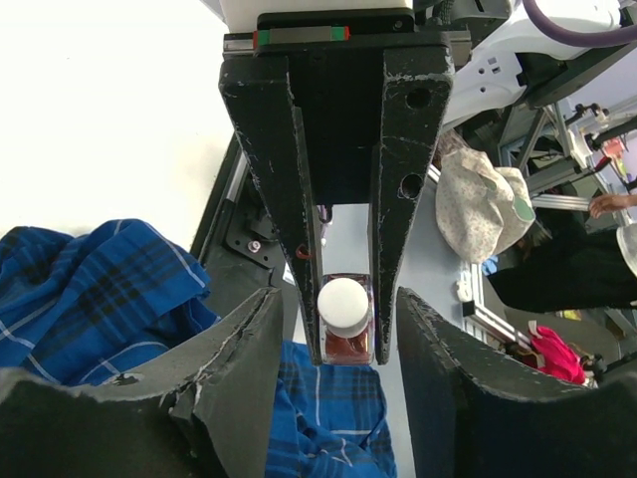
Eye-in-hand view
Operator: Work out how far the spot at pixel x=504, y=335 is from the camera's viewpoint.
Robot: 83.2 cm
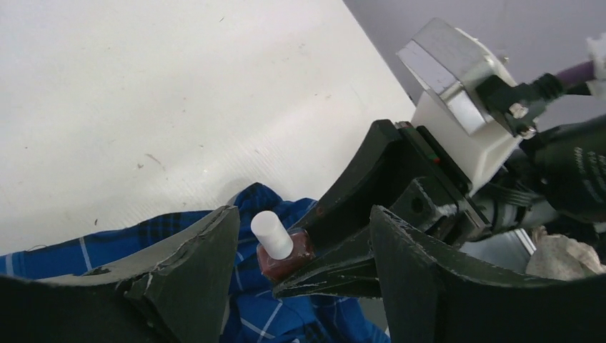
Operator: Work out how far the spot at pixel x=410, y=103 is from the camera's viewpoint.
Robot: 64.1 cm
